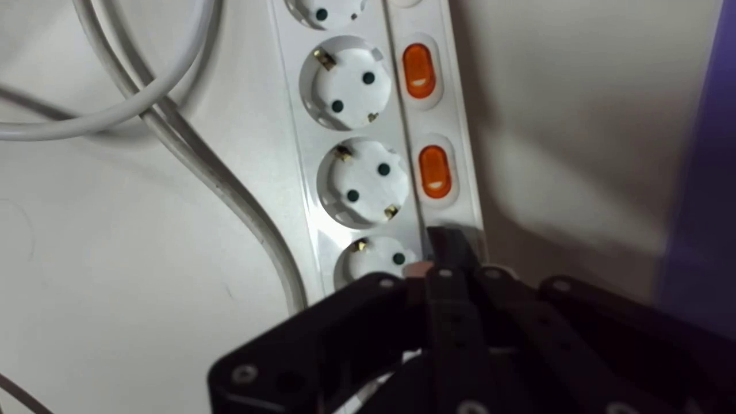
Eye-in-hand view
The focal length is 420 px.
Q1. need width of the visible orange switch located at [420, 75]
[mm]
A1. 12

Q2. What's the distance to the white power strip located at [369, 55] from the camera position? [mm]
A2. 187

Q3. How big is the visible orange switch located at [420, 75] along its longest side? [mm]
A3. 23

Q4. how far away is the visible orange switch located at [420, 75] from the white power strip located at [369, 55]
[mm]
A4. 27

